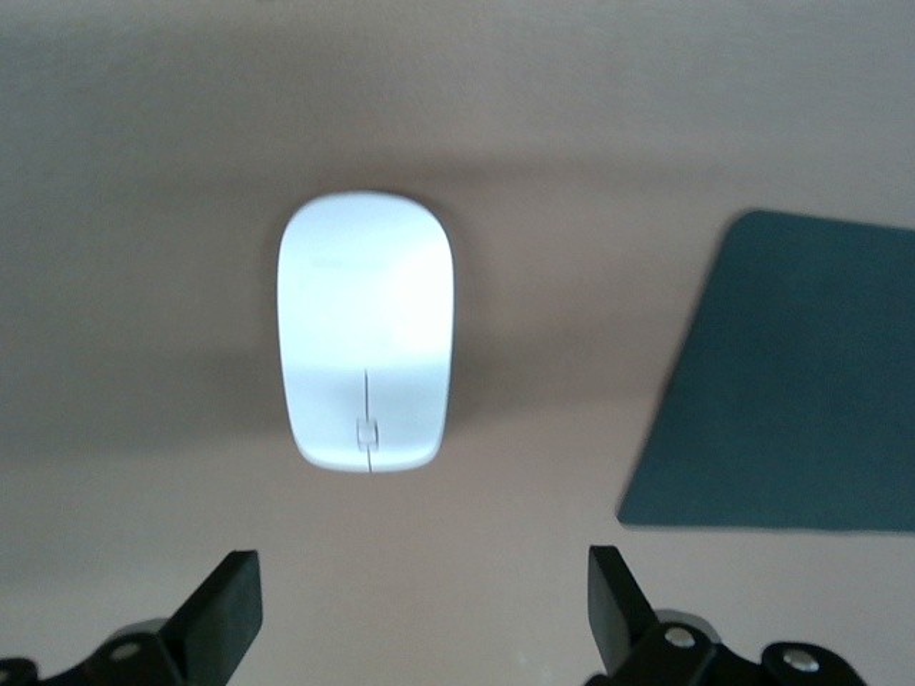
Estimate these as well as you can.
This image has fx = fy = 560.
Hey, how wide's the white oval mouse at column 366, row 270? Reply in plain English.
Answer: Looks like 6.0 cm.
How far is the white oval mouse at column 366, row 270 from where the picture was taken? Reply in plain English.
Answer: 18.8 cm.
